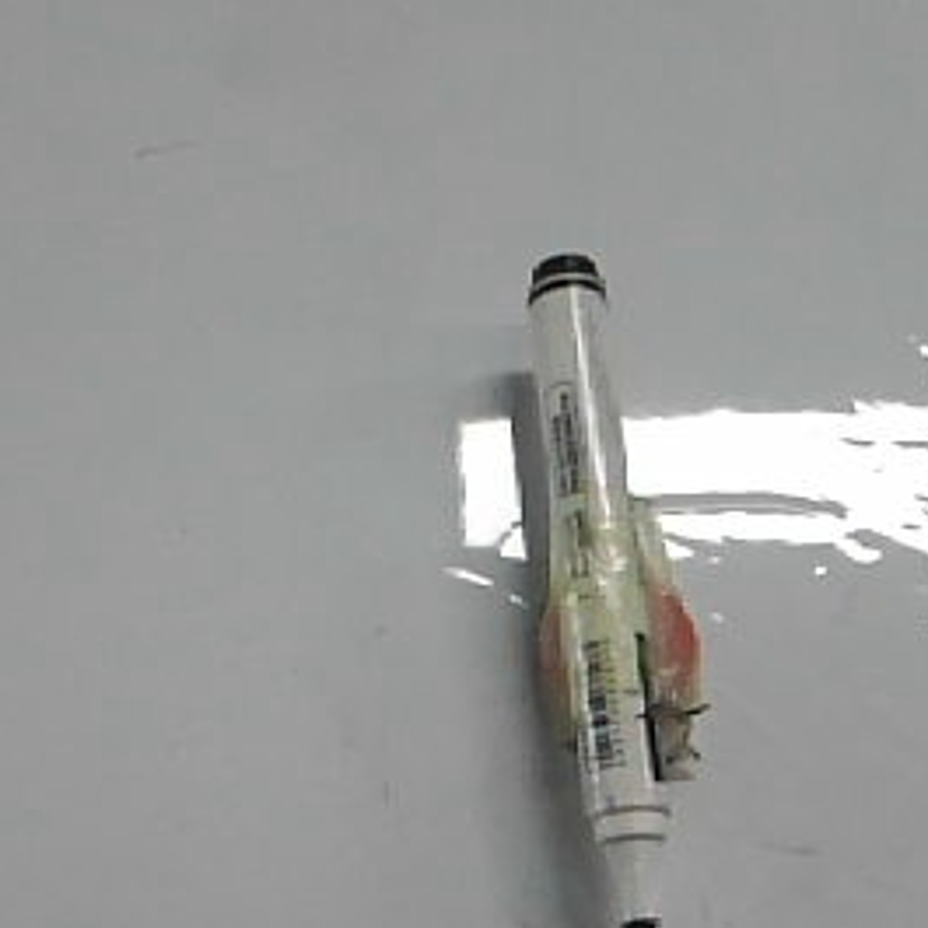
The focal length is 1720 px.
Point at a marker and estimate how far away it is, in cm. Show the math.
Position in the image: (621, 649)
Endpoints: (542, 626), (678, 590)
Size in the image = sqrt((678 - 542)^2 + (626 - 590)^2) = 141 px
Physical size: about 2.7 cm
Depth = focal length * physical size / size in the image = 1720 * 2.7 / 141 = 32.9 cm
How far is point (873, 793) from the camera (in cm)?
32.5
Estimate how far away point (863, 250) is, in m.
0.37
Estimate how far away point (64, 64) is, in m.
0.38
